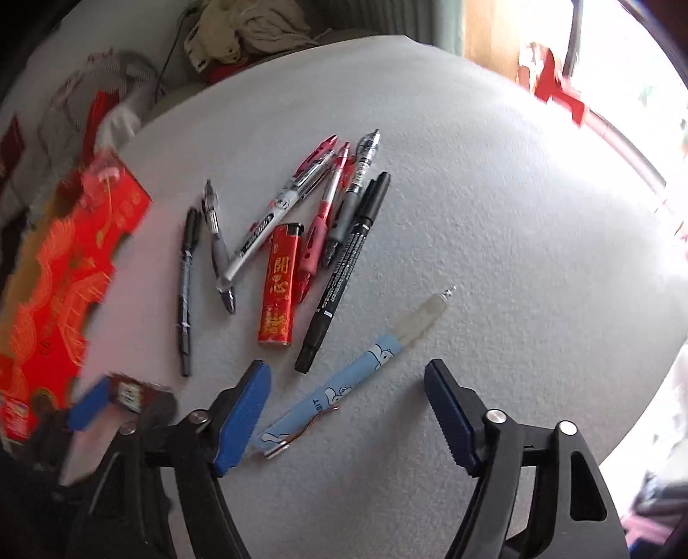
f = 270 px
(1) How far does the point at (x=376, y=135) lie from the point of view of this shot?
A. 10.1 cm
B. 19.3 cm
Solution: B
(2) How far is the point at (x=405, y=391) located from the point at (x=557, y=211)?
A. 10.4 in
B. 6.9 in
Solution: B
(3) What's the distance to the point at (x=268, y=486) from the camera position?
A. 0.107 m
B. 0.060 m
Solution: A
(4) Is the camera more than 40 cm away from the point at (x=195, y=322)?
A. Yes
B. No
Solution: B
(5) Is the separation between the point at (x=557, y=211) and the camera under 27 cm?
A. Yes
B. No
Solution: A
